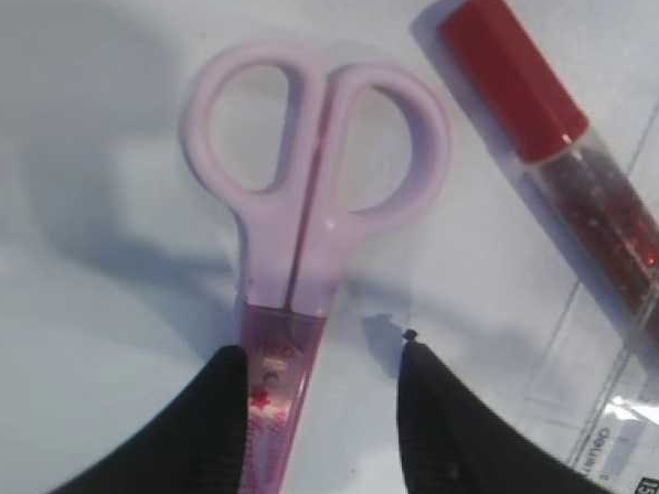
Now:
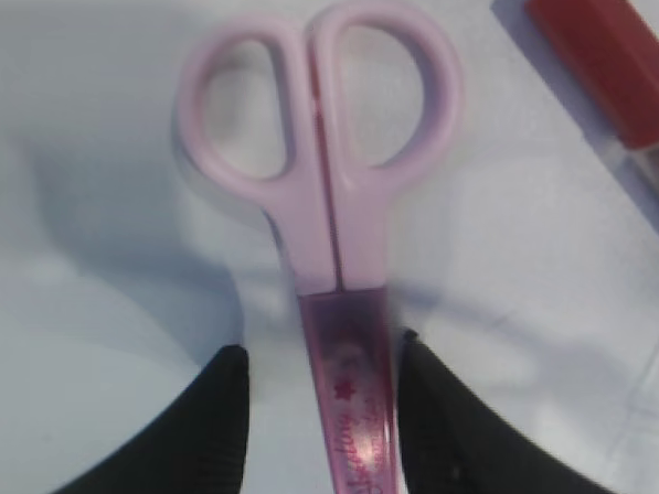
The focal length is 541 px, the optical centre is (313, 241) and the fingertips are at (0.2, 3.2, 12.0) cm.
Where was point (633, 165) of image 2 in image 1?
[529, 179]
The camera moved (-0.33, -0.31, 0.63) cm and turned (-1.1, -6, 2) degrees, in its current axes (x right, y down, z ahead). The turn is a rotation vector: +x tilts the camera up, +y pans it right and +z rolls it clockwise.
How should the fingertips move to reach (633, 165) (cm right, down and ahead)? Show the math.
Same point in image 1: (529, 179)
Lens distortion: small
Corrected for the turn = (529, 179) rotated by (1.1, 6, -2) degrees = (596, 156)
Parallax in x = 596 - 633 = -37 px
Pixels from centre = 596 - 313 = 283 px
Depth = (focal length · move right - pixels from centre · move ahead) / parallax = (541 · (-0.33) - 283 · 0.63) / (-37) = (-178.53 - 178.29) / (-37) = -356.82 / (-37) = 9.6 cm
Right of the camera = (x - centre x) · depth / focal length = (633 - 313) · 9.6 / 541 = 5.7 cm
Down from the camera = (y - centre y) · depth / focal length = (165 - 241) · 9.6 / 541 = -1.3 cm
Offset = (right, down, depth) - fingertips = (5.7, -1.3, 9.6) - (0.2, 3.2, 12.0) = (5.5, -4.5, -2.4) cm
Between the fingers? no
